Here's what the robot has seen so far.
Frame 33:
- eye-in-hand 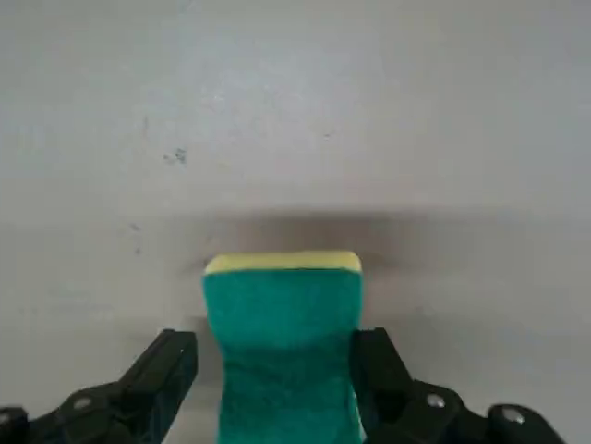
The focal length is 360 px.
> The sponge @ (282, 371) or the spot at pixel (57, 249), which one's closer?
the sponge @ (282, 371)
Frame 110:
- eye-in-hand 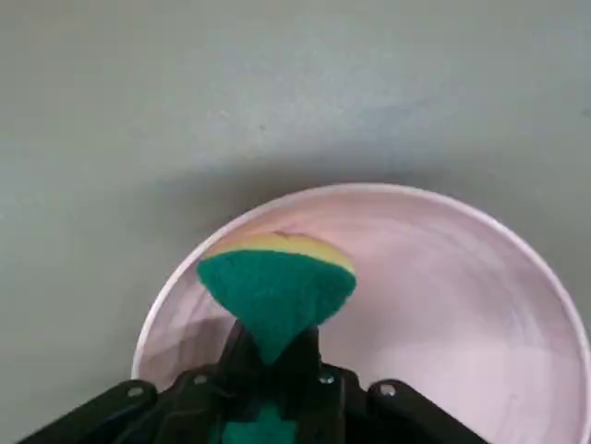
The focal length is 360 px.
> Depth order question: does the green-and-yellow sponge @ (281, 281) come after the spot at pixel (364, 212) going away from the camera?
no
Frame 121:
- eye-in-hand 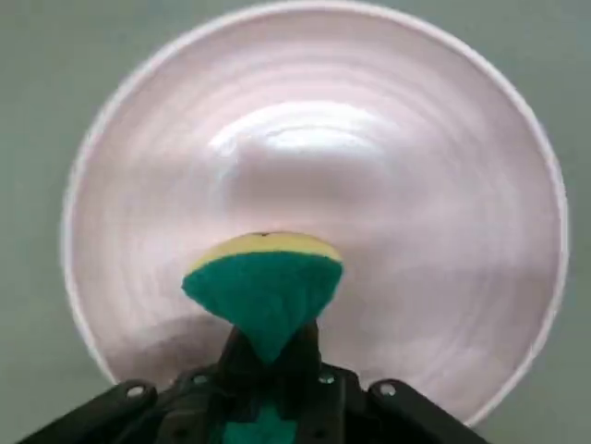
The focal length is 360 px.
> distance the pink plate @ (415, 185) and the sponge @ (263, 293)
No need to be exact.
78 mm
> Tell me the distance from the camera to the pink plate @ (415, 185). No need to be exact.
152 mm
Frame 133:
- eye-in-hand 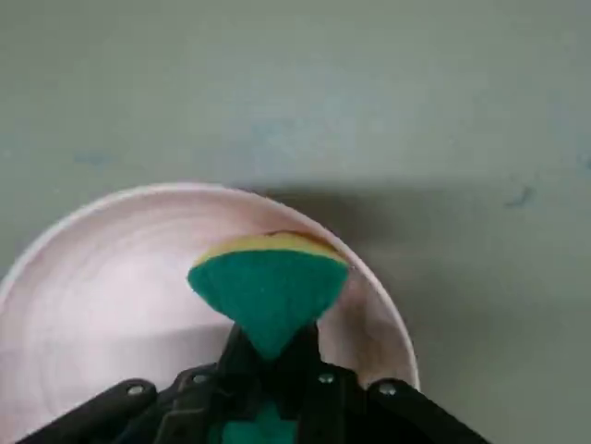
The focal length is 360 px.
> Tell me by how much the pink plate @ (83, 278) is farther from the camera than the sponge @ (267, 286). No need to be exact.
38 mm
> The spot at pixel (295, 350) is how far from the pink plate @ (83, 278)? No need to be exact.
115 mm
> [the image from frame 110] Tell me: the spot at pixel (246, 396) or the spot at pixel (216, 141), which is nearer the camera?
the spot at pixel (246, 396)
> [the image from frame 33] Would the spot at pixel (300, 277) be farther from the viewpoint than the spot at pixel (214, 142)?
no
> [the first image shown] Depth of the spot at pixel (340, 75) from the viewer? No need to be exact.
161 mm
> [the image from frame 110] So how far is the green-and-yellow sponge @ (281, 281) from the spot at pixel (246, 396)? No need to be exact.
41 mm
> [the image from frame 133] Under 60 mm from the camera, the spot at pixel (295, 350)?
no
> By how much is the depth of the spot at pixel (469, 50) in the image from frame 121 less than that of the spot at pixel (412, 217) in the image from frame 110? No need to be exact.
28 mm
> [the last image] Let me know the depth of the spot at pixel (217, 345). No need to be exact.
177 mm
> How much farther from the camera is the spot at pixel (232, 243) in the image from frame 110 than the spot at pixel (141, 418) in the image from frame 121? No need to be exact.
48 mm
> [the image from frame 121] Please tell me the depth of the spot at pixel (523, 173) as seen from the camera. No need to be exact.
138 mm
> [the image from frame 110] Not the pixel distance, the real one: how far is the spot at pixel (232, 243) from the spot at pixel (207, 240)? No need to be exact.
11 mm
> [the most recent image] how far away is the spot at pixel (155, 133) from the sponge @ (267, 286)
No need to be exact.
92 mm
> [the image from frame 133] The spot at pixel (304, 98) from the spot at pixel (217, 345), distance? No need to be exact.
126 mm
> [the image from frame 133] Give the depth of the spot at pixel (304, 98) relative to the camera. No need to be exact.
161 mm
